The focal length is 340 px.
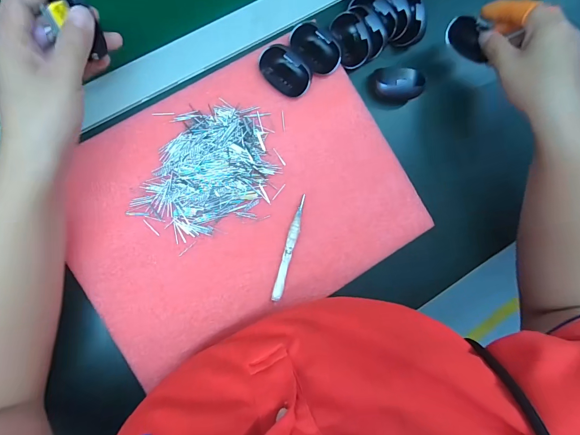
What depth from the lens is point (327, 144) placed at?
0.36 meters

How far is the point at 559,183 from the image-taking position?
12.65 inches

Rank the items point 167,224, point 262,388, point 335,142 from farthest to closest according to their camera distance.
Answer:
point 335,142 → point 167,224 → point 262,388

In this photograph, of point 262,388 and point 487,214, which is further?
point 487,214

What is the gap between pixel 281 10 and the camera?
1.197 feet

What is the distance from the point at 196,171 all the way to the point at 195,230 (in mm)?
60

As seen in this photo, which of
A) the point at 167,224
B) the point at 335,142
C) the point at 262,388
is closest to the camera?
the point at 262,388

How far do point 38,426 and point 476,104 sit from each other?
0.55m

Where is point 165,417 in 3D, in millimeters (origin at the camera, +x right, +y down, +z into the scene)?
(-80, 128, 218)

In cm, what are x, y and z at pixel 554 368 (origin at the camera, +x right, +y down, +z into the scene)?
(14.0, 8.0, 19.0)

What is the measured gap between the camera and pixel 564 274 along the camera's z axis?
1.109 ft

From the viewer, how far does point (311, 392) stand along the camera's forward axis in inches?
8.43

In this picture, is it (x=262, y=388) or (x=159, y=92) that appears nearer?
(x=262, y=388)

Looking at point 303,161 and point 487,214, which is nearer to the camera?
point 303,161

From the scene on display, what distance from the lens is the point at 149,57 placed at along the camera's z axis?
1.095ft

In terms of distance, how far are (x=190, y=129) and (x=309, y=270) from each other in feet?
0.63

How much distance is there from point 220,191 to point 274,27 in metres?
0.20

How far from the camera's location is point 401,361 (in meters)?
0.21

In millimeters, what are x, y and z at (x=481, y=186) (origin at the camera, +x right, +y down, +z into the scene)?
(223, -38, 404)

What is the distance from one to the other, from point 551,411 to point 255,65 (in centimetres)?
34.4

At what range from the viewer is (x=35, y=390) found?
27.2 centimetres

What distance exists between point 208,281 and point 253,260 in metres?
0.05

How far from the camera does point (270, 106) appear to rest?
35.0 centimetres
